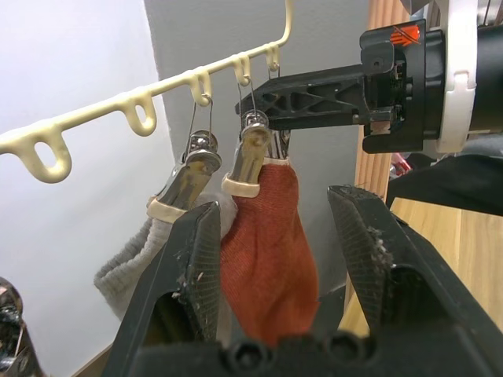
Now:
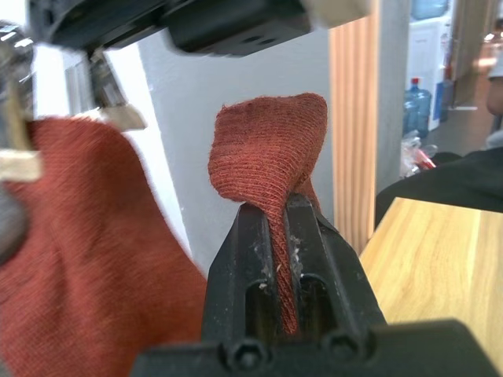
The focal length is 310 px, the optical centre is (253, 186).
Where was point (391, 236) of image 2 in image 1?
hidden
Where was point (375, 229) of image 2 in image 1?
hidden
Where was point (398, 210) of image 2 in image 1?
[398, 208]
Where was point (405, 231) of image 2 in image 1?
hidden
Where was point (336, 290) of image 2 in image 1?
on the gripper
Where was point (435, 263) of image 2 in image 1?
hidden
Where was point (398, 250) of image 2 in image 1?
hidden
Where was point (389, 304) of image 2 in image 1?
hidden
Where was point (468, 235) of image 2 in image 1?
[454, 228]
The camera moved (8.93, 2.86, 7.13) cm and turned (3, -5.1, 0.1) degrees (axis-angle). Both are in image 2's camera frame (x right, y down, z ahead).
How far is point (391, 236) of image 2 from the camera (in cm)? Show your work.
In image 1: hidden, so can't triangulate
Depth: about 36.6 cm
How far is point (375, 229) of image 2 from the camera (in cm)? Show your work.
In image 1: hidden, so can't triangulate
Depth: about 38.8 cm
